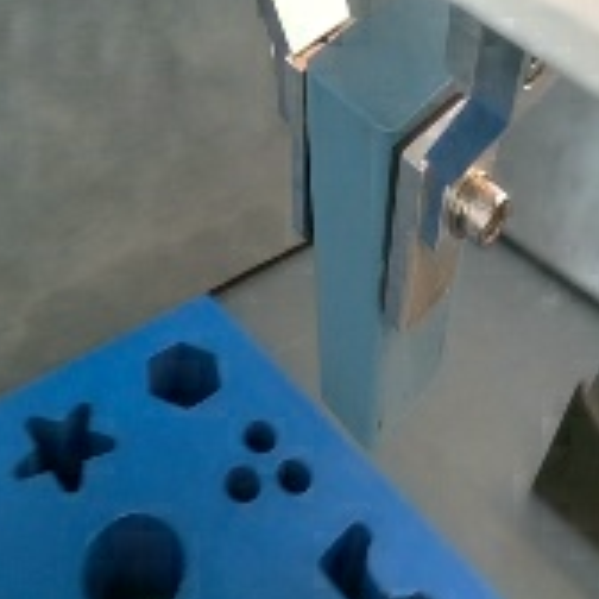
If I'm looking through this camera, how far away is the spot at [147, 48]? Reply in plain English. -> Measured from the camera, the spot at [147, 48] is 43.7 cm away.
In this image, which is closer: the spot at [386, 579] or the spot at [522, 315]? Reply in plain English. -> Comparing the spot at [386, 579] and the spot at [522, 315], the smaller distance from the camera belongs to the spot at [386, 579].
What's the range from the camera to the spot at [140, 418]? Reply in plain English. -> The depth at the spot at [140, 418] is 29.3 cm.
what depth is the spot at [301, 347] at
Reply in plain English. -> The image puts the spot at [301, 347] at a depth of 43.0 cm.
Is the spot at [1, 41] less than 20 cm from the camera? Reply YES or NO. -> NO
What depth does the camera see the spot at [308, 429] at? Reply in plain English. -> The depth of the spot at [308, 429] is 30.4 cm.
How much is the distance from the spot at [386, 579] to the spot at [140, 418]? Reply in plain English. -> The spot at [386, 579] and the spot at [140, 418] are 14.0 cm apart.
